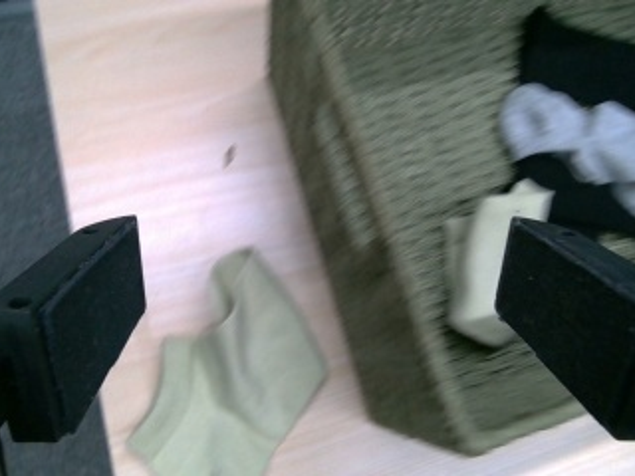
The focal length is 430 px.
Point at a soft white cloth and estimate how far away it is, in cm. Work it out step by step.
Position in the image: (477, 233)
Edges: (463, 334), (503, 194)
Span in pixels = sqrt((503 - 463)**2 + (334 - 194)**2) = 146 px
Actual span ~ 8.8 cm
Distance from the camera = focal length * actual span / span in pixels = 430 * 8.8 / 146 = 25.9 cm
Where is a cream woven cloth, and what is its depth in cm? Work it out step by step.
Position in the image: (243, 377)
Edges: (170, 338), (294, 420)
Span in pixels = sqrt((294 - 170)**2 + (420 - 338)**2) = 149 px
Actual span ~ 8.9 cm
Distance from the camera = focal length * actual span / span in pixels = 430 * 8.9 / 149 = 25.7 cm
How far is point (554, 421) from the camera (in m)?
0.148
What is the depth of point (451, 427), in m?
0.154
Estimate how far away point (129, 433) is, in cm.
24.5
